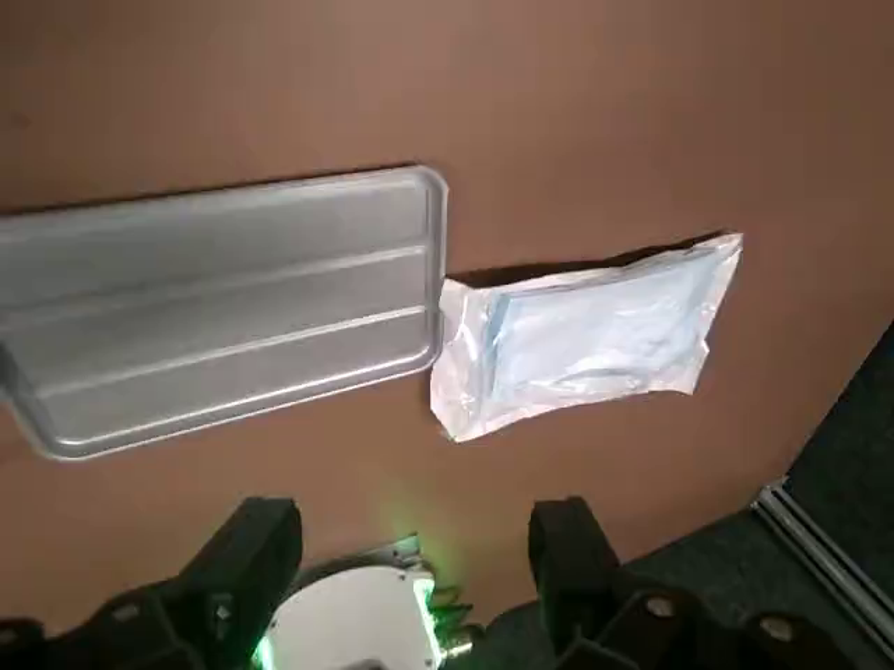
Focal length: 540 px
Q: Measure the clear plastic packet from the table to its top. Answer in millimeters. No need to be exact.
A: About 36 millimeters
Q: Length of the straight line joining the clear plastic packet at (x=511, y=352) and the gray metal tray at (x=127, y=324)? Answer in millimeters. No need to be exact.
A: About 227 millimeters
